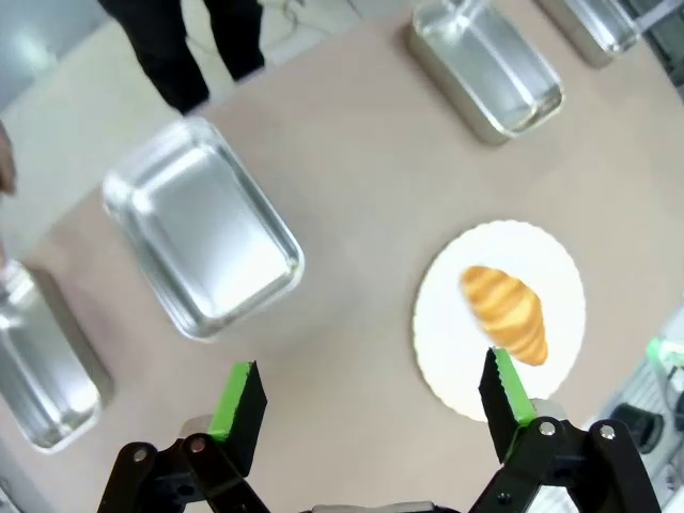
From the viewpoint of this photo, the spot at pixel (110, 137) is 47.8in away.
Going straight from the spot at pixel (493, 267) to the spot at pixel (409, 345) covers 4.8in.
From the lens, the spot at pixel (493, 267) is about 15.6in away.
The distance separating the spot at pixel (110, 137) and the spot at pixel (391, 317) is roughly 52.6in.
The spot at pixel (397, 277) sits 15.6in from the camera.
The image puts the spot at pixel (391, 317) at a depth of 15.5in.
The camera is separated from the spot at pixel (123, 121) by 48.2in.
The spot at pixel (409, 345) has a depth from the camera of 15.5in.
